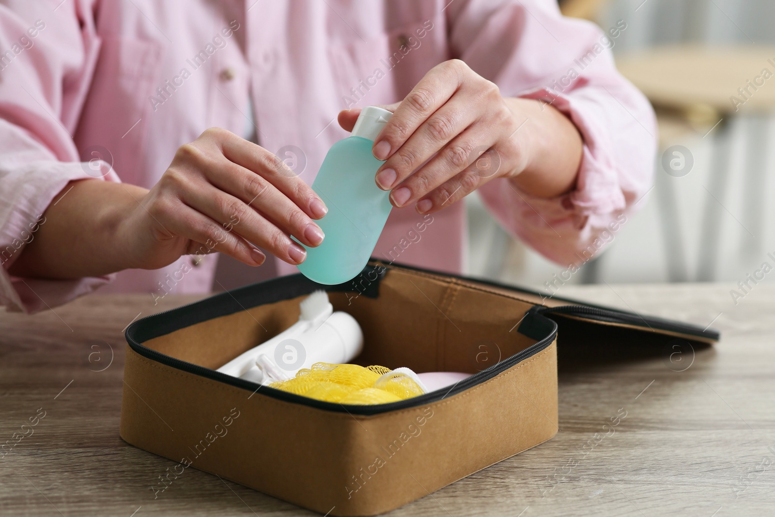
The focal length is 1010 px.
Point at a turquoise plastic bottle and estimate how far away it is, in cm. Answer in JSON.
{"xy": [349, 204], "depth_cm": 71.9}
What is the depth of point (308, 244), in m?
0.718
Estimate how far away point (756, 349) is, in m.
0.951
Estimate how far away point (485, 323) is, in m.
0.806
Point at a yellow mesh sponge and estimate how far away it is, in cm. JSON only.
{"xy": [352, 384], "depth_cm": 70.7}
